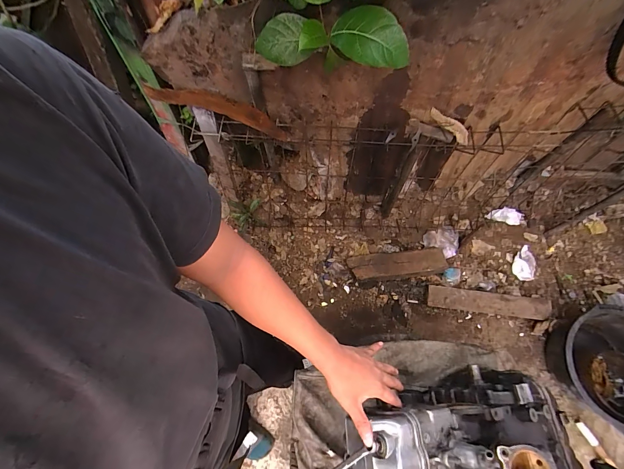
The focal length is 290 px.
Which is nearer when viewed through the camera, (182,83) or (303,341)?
(303,341)

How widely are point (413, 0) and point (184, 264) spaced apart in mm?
703

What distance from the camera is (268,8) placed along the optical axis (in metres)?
0.66

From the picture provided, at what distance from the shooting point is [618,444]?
3.705 ft

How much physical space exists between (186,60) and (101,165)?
72.7cm

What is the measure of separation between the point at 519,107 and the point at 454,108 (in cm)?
19.0

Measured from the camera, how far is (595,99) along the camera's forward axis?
85.4 cm

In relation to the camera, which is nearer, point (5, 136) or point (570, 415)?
point (5, 136)

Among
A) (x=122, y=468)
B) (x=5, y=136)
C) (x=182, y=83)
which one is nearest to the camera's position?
(x=5, y=136)

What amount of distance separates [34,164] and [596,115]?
131.8 centimetres

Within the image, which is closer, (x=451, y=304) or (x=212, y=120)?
(x=212, y=120)

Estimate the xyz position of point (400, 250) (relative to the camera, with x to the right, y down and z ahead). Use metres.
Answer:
(0.425, 0.076, 1.421)

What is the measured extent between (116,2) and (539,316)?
1842 millimetres

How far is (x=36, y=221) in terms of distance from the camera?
157 millimetres

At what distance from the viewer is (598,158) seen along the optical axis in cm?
114.2

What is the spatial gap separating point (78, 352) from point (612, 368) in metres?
1.76

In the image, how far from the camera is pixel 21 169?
0.15 meters

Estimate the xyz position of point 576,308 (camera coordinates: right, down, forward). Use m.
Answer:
(1.214, 0.341, 1.355)

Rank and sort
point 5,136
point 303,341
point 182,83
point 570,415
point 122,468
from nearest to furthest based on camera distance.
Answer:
point 5,136, point 122,468, point 303,341, point 182,83, point 570,415

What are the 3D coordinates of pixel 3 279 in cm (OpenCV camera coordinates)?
(-14.6, 2.1, 14.0)

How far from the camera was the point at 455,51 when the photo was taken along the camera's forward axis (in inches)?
28.30

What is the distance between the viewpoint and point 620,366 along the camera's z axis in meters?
1.18

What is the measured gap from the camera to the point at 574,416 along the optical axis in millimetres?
1187
